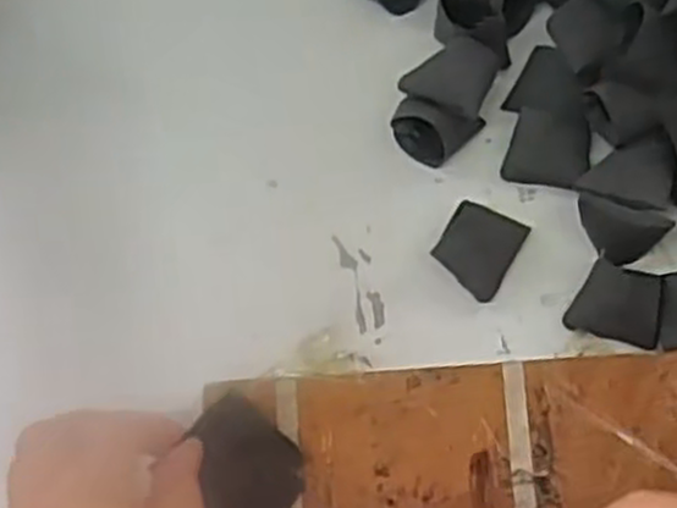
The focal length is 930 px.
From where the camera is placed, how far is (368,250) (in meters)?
0.457

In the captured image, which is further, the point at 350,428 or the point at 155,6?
the point at 155,6

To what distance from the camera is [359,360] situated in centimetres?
42.1

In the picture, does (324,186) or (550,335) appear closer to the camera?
(550,335)

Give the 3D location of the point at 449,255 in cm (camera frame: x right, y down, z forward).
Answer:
(5.2, 0.1, 43.3)

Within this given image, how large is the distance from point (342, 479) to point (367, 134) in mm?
177

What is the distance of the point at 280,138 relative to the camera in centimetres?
48.5

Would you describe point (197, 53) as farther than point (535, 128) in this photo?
Yes

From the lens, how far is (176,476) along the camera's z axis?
0.359 m

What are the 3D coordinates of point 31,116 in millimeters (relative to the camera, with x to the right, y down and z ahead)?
(-155, -69, 510)

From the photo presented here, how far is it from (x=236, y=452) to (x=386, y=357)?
82mm

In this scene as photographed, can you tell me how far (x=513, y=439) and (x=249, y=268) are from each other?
0.503 ft

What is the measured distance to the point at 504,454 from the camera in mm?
397

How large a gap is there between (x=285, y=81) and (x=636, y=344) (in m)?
0.225

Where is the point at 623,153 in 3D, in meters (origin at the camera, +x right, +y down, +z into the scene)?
(0.136, -0.048, 0.432)

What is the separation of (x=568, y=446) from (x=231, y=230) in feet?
0.639

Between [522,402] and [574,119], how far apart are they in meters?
0.143

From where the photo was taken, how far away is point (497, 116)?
47.5 centimetres

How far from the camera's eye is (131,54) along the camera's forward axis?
517 millimetres

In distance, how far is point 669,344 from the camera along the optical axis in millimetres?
409

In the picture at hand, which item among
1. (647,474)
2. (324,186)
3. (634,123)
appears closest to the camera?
(647,474)

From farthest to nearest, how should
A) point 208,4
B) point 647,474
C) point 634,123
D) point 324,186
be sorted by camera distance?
point 208,4 > point 324,186 > point 634,123 > point 647,474

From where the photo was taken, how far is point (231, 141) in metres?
0.490
